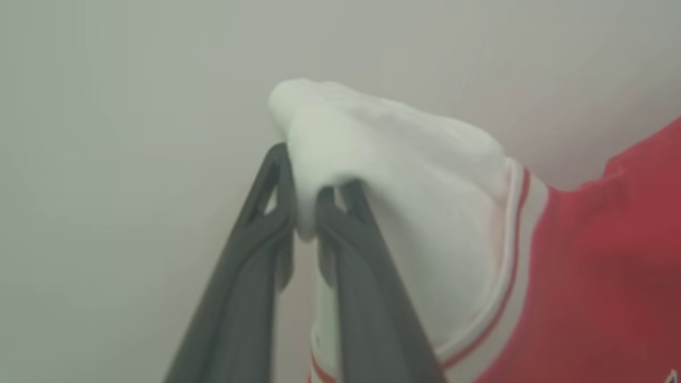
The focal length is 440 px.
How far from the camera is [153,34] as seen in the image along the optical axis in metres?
0.231

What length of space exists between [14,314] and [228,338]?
30.6cm

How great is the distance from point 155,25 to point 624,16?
289 mm

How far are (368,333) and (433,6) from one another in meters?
0.228

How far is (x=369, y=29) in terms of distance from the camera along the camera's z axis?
245 mm

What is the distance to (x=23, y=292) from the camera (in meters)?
0.282

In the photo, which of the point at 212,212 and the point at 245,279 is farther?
the point at 212,212

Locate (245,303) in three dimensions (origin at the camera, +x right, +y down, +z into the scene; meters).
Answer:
(-0.014, 0.016, 0.068)

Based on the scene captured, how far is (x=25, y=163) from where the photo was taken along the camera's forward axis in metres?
0.254

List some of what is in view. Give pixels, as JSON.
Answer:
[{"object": "white sleeve", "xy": [395, 167]}]

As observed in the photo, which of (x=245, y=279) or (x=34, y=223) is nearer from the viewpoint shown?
(x=245, y=279)

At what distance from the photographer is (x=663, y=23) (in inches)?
10.90

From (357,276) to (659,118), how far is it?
1.059 feet

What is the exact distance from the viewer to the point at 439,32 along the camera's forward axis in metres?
0.254

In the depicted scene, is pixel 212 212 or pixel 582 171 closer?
pixel 212 212

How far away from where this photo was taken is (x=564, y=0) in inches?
10.23

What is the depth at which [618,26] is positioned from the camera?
272 millimetres

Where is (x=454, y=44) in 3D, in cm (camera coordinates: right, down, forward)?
(7.0, -8.9, 25.8)
